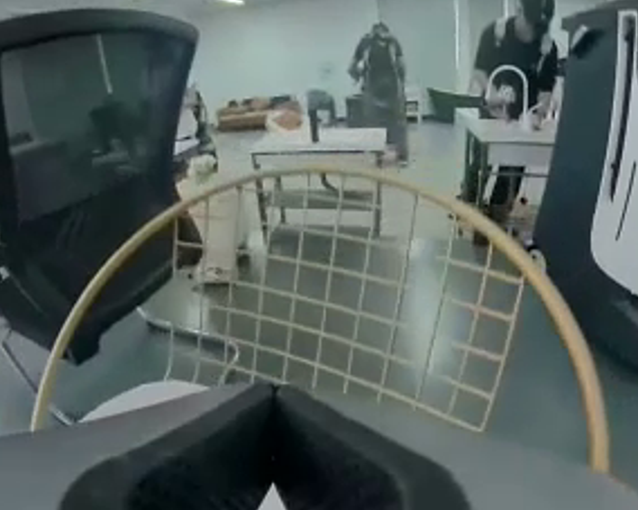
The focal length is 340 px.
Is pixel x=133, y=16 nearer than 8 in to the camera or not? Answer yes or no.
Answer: No
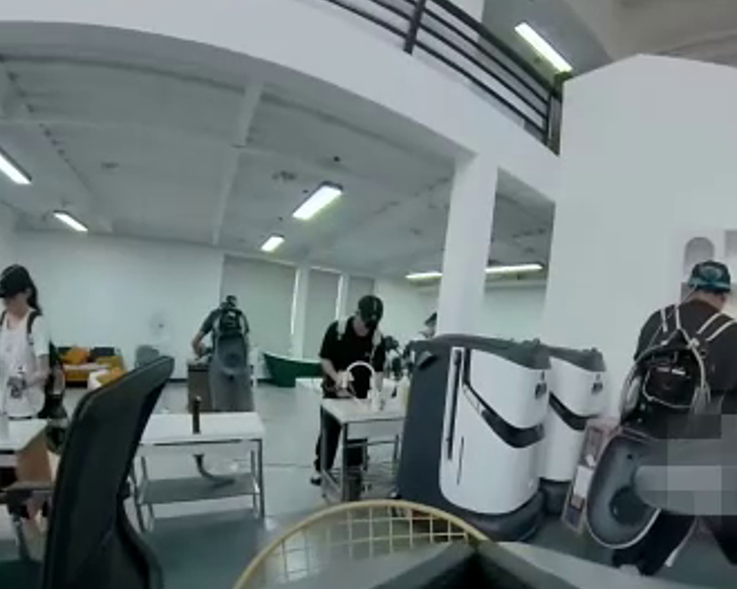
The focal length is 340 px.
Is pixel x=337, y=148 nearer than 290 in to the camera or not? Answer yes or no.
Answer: Yes
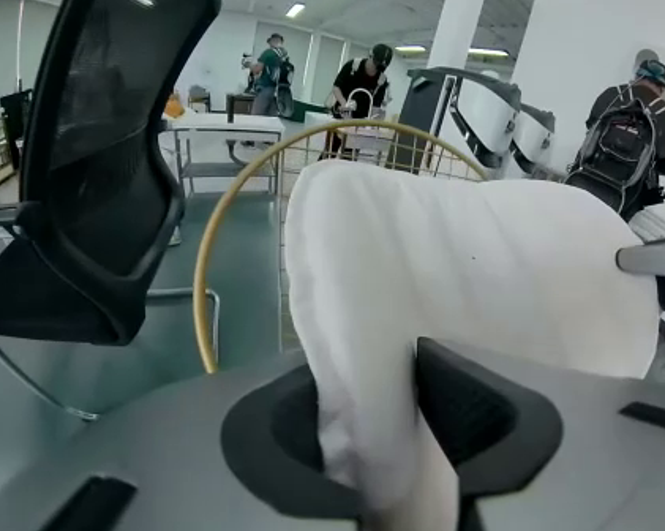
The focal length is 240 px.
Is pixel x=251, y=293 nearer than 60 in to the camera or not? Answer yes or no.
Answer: Yes
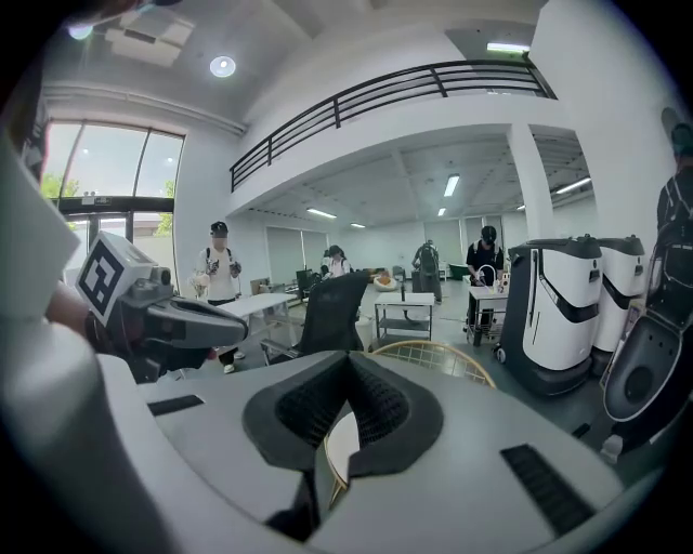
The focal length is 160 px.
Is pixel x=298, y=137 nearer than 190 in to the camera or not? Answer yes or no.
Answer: Yes
